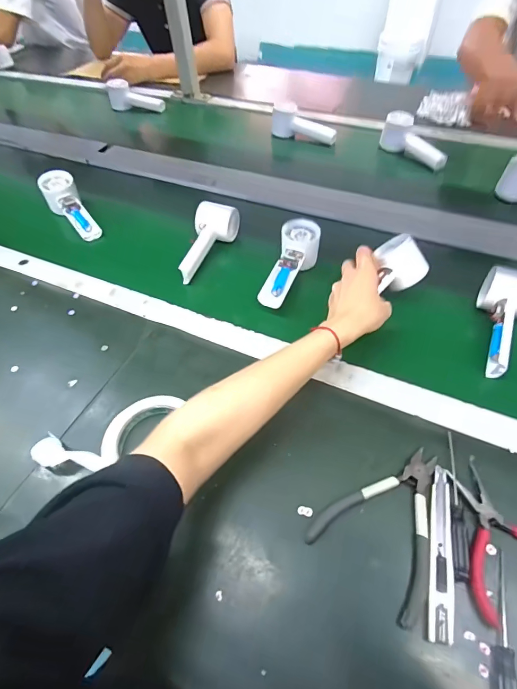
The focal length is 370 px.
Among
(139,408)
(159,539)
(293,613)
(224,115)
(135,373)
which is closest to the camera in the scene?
(159,539)

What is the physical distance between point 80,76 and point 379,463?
4.936ft

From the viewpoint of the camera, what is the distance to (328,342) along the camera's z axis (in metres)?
0.388

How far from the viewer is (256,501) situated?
1.184ft

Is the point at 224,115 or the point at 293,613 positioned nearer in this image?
the point at 293,613

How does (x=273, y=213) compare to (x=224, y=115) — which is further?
(x=224, y=115)

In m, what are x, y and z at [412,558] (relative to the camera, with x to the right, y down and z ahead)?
(0.135, 0.188, 0.324)

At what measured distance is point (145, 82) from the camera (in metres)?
1.052

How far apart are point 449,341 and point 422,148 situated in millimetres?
484

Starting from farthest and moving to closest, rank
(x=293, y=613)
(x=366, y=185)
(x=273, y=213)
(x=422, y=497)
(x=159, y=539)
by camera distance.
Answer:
1. (x=366, y=185)
2. (x=273, y=213)
3. (x=422, y=497)
4. (x=293, y=613)
5. (x=159, y=539)

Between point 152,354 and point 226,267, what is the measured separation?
203 millimetres

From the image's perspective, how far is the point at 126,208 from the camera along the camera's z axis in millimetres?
808

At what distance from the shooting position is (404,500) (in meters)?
0.355

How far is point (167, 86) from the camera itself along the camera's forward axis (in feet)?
3.420

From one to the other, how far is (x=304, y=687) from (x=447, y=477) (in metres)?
0.216

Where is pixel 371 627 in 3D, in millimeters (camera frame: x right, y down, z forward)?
(92, 231, 301)

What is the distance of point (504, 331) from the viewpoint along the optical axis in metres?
0.443

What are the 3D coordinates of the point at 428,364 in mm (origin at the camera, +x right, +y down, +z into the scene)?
(226, 27, 491)

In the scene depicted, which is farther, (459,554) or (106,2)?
(106,2)

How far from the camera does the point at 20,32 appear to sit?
126.6 centimetres

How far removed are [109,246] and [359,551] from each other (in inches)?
29.74

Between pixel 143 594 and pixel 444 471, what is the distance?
29.3 centimetres

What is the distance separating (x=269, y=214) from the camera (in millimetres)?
709
